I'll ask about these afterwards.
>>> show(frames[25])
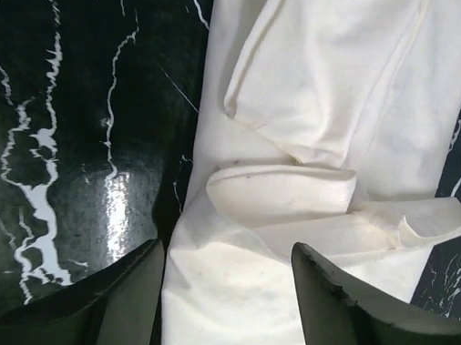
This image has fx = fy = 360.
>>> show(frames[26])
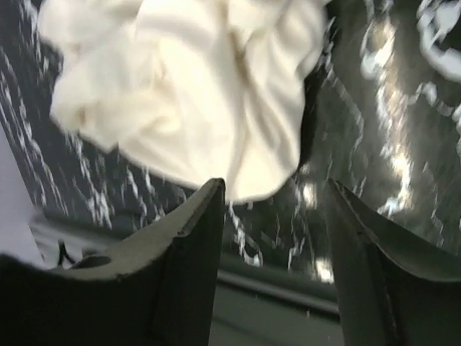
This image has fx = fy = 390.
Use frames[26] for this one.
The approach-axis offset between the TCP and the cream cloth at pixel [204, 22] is 12.9 centimeters.
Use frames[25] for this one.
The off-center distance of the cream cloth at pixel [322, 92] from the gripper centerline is 5.5 centimeters right.
